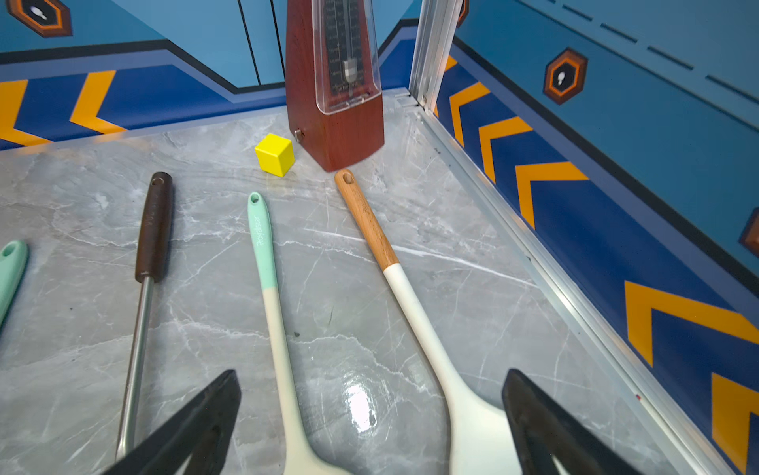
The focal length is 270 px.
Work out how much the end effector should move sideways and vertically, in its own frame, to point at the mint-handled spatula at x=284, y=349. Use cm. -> 6.7 to the left and 7.4 down
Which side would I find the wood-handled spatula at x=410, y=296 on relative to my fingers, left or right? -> right
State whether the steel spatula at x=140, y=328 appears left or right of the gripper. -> left
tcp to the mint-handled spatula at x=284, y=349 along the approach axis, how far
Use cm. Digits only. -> 7.8
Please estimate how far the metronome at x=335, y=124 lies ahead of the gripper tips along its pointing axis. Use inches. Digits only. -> 9.4
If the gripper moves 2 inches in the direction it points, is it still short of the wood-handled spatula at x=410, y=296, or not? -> yes
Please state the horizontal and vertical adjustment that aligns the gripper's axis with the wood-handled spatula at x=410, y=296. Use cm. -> 3.1 to the right and 5.7 down
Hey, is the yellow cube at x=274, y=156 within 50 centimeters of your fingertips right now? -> yes
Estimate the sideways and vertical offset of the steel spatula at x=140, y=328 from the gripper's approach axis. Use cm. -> 17.2 to the left and 6.0 down
